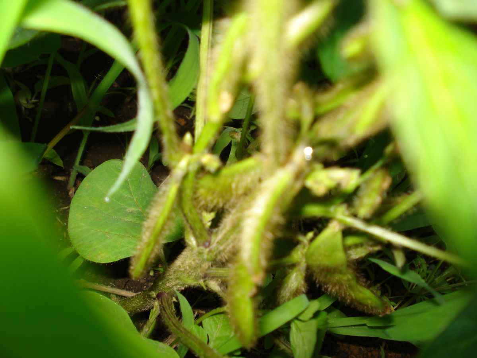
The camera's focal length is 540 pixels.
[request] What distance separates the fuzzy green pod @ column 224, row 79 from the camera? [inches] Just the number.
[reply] 6.0
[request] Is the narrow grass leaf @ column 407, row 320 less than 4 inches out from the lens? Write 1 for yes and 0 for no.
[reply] 0
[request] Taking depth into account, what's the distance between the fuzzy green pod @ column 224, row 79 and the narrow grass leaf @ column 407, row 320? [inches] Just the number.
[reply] 5.6
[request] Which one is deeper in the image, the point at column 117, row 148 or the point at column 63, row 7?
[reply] point at column 117, row 148
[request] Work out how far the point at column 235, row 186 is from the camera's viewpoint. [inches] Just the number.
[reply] 6.9
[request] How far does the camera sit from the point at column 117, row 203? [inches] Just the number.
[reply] 11.5
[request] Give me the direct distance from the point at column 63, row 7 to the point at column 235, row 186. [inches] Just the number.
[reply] 2.9
